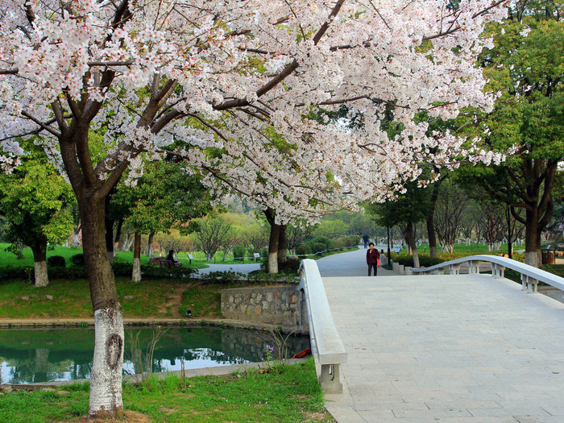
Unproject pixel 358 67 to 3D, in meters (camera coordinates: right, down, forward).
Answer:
(1.15, -2.15, 7.41)

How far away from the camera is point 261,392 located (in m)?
6.51

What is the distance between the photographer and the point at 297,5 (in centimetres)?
661

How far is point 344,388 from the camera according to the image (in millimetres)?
6326

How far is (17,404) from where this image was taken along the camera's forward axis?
632 centimetres

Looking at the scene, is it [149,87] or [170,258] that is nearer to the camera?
[149,87]

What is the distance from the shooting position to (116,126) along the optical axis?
10.0 metres

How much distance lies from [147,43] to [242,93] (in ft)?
5.40

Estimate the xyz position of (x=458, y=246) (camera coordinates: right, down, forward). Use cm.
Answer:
(1735, 340, 4902)

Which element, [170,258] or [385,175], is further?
[170,258]

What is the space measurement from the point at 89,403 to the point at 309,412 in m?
2.50

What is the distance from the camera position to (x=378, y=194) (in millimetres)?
9186

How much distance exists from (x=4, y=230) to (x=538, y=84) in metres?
22.3

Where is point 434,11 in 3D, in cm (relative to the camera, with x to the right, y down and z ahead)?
(224, -294, 733)

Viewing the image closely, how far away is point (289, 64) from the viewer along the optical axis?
7.05 metres

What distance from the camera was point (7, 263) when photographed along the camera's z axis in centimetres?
2470

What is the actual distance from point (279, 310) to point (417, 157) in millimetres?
10050

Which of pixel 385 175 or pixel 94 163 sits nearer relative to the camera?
pixel 385 175

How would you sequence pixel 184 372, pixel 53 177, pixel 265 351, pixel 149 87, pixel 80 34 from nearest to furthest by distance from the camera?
1. pixel 80 34
2. pixel 184 372
3. pixel 149 87
4. pixel 265 351
5. pixel 53 177

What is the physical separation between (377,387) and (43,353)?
451 inches

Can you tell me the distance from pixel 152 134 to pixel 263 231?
36.7 meters

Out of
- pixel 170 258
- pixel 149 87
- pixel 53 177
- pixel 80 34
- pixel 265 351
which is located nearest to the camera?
pixel 80 34

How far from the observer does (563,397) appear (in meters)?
5.81
